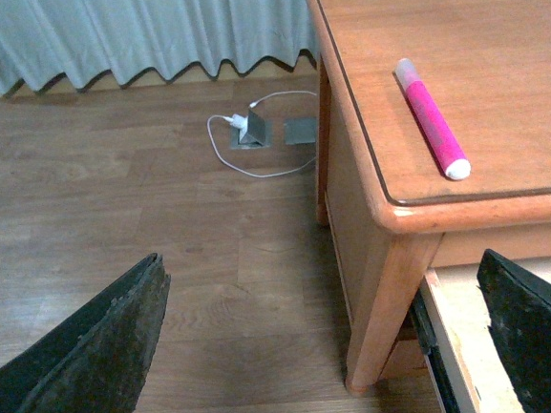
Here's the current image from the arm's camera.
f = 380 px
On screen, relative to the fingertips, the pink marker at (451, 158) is higher.
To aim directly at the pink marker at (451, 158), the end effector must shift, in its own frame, down.
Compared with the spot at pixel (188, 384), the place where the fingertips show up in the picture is higher.
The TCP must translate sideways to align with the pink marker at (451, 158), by 10 centimeters right.
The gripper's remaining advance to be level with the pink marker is 14 centimeters.
